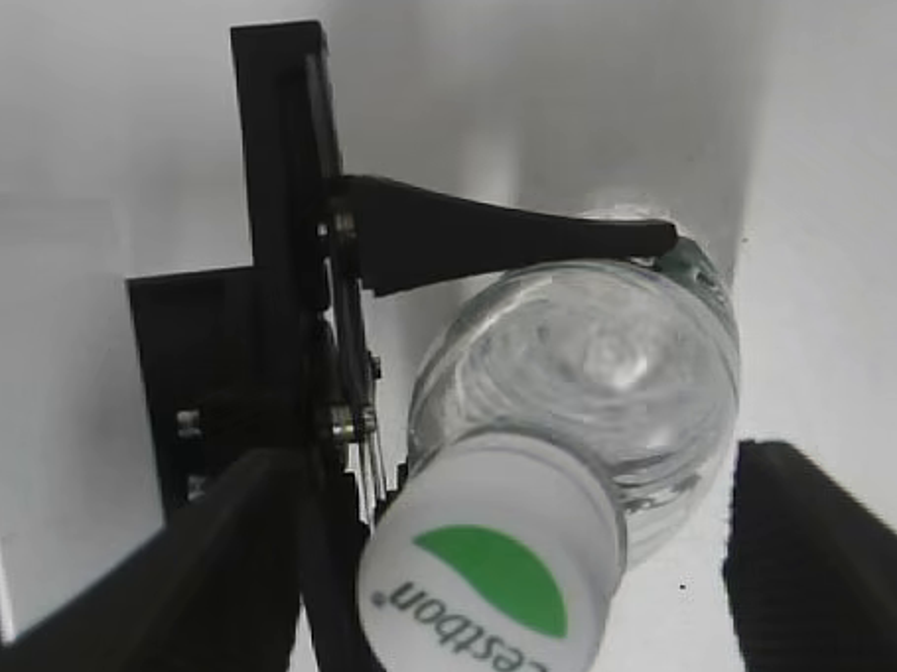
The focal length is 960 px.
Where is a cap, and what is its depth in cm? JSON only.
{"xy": [491, 566], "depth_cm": 11.5}
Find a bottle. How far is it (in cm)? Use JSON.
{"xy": [574, 404], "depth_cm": 17.1}
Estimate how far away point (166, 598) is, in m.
0.084
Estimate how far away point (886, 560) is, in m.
0.089
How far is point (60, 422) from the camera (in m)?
0.122
